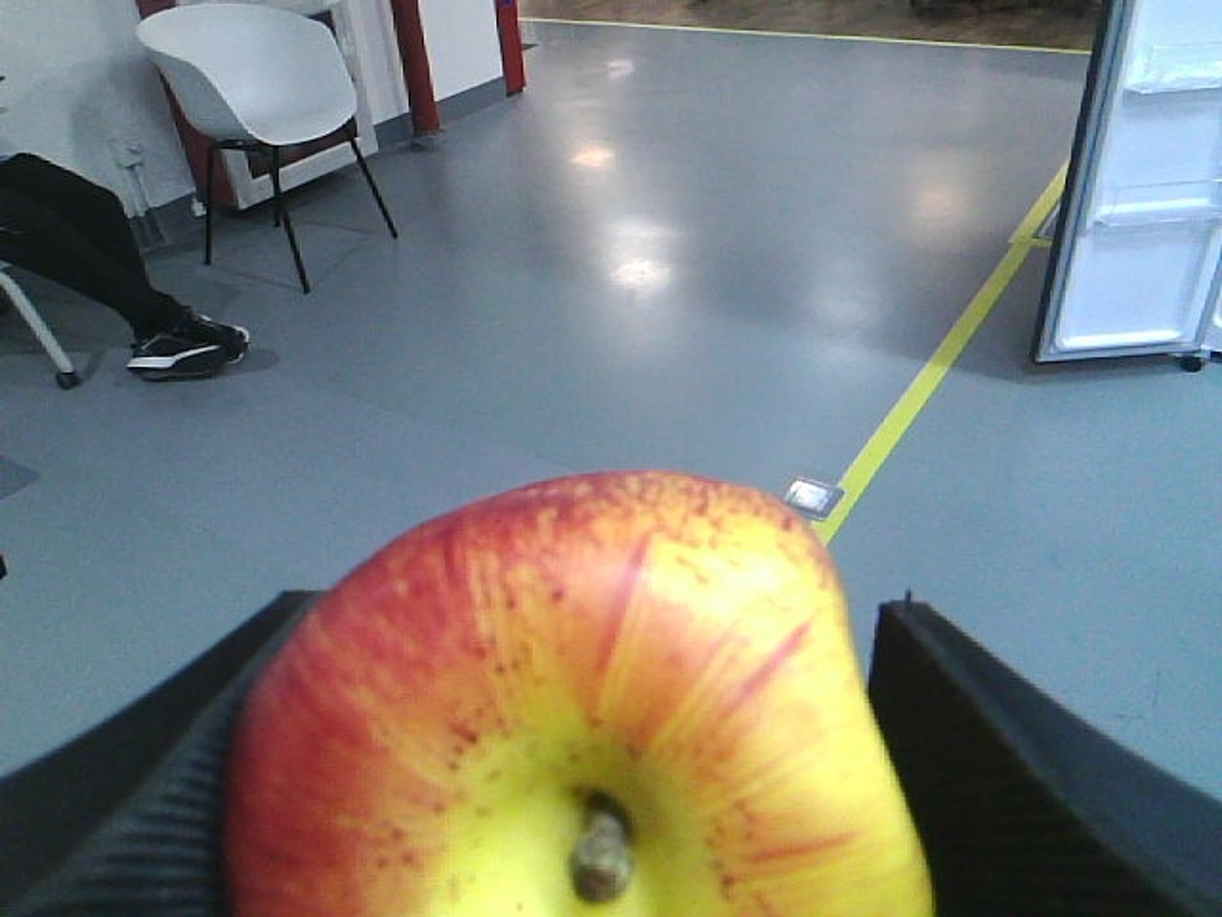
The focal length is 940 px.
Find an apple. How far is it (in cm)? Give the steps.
Pixel: (579, 698)
Edges: (251, 694), (863, 694)
Size in pixels = 863 - 251 = 612 px
Real size ~ 5.9 cm
Depth = focal length * real size / size in pixels = 940 * 5.9 / 612 = 9.1 cm
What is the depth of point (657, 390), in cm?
235.6
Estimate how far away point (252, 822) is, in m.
0.09
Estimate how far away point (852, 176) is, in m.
3.53
